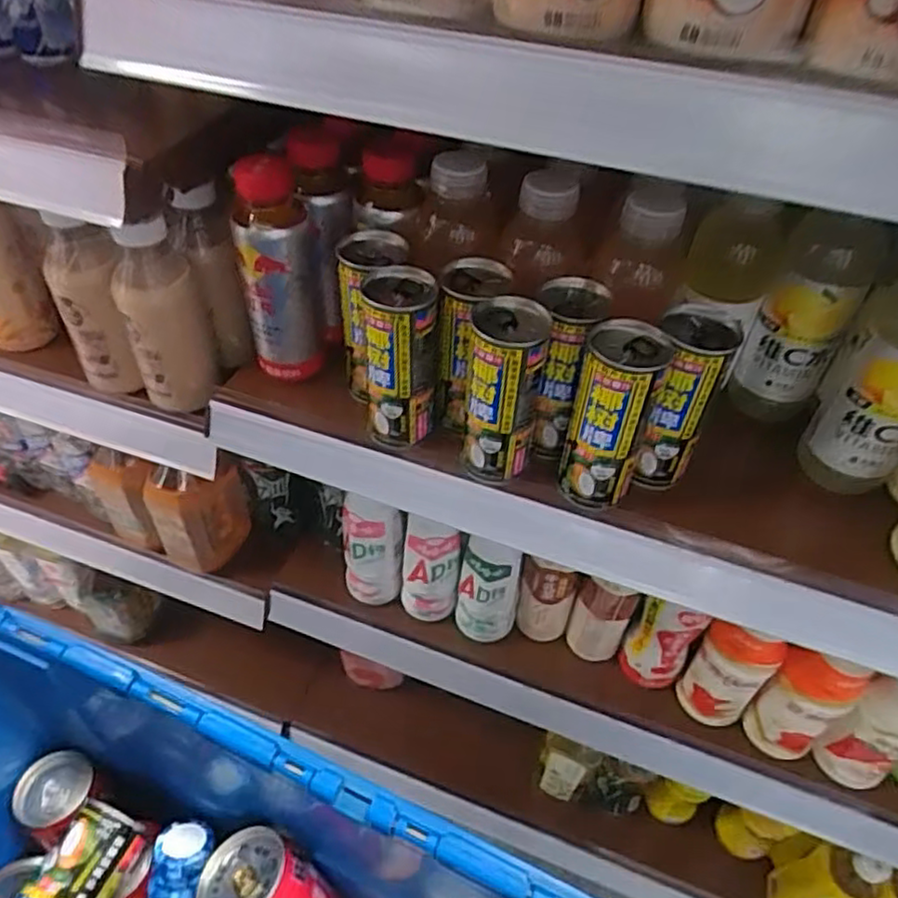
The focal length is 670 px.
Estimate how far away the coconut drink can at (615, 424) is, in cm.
46.8
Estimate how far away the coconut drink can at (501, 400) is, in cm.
48.2
